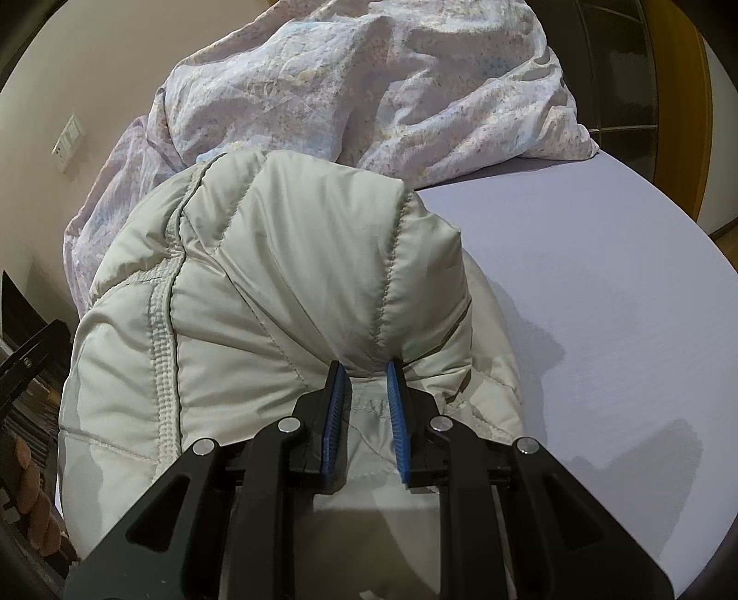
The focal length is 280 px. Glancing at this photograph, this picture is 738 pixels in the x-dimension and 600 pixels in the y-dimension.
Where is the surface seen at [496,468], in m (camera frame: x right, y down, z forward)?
(0.035, 0.044, 0.061)

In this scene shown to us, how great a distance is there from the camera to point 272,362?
111mm

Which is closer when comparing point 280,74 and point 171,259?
point 171,259

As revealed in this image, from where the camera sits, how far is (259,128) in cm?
30.0

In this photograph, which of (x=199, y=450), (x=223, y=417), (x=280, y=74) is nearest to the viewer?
(x=199, y=450)

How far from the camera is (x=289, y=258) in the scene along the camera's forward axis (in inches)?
4.19

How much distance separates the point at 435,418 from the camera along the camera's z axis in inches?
3.07

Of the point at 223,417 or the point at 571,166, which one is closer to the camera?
the point at 223,417

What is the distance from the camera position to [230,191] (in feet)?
0.39

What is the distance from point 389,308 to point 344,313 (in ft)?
0.06

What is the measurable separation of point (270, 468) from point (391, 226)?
0.286ft

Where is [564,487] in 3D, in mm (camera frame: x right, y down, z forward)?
(48, 45, 46)

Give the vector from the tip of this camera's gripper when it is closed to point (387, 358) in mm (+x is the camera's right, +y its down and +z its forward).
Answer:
(7, -14, -17)

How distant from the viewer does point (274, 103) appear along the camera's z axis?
27.0 cm

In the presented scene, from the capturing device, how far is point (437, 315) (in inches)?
4.30

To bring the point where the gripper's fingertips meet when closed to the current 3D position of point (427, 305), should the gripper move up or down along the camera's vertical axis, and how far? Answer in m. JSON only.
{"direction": "up", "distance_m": 0.036}

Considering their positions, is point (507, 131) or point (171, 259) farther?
point (507, 131)

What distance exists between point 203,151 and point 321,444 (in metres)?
0.45

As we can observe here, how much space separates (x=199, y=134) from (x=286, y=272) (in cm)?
38.4

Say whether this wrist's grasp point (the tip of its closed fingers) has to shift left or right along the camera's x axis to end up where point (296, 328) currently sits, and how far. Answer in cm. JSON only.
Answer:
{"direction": "left", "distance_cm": 2.8}

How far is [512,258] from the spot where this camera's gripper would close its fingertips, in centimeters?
15.9

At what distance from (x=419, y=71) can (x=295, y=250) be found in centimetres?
29.0

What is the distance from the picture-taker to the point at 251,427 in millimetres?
96

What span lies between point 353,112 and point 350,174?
236 mm

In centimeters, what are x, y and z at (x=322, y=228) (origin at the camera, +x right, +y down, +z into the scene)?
(-1.7, -2.8, 10.6)

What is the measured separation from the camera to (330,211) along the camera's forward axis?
0.11 m

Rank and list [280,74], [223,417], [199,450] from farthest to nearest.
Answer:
[280,74] > [223,417] > [199,450]
